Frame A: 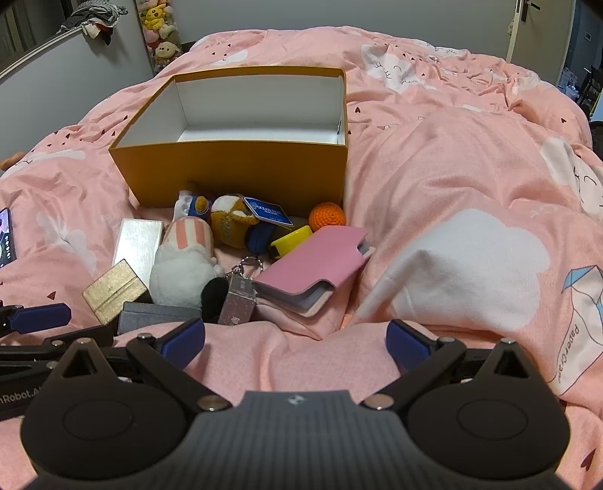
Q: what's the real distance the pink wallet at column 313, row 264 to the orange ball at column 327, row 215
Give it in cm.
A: roughly 8.5 centimeters
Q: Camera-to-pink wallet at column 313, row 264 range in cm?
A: roughly 26.5 centimeters
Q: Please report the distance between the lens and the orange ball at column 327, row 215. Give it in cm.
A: roughly 32.8 centimeters
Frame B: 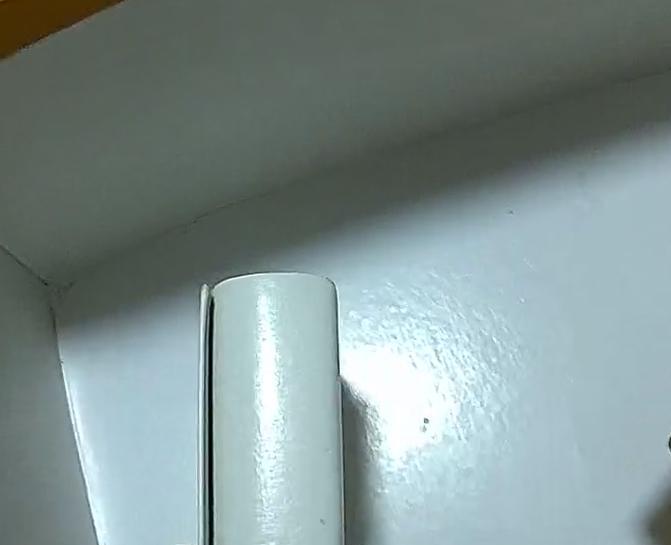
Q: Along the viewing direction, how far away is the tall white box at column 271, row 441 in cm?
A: roughly 14.0 centimeters
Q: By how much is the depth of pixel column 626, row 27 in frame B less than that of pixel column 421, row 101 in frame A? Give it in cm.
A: 29.6 centimeters
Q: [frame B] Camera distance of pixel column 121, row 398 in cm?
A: roughly 20.4 centimeters
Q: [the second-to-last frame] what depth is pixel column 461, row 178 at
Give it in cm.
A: roughly 24.5 centimeters
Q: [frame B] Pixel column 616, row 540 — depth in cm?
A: roughly 17.5 centimeters
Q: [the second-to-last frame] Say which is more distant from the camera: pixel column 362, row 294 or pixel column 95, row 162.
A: pixel column 95, row 162
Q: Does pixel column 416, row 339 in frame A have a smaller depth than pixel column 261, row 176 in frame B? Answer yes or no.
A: yes
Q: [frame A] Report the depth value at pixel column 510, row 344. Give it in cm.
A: roughly 7.0 centimeters
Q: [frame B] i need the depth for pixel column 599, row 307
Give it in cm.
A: roughly 20.4 centimeters
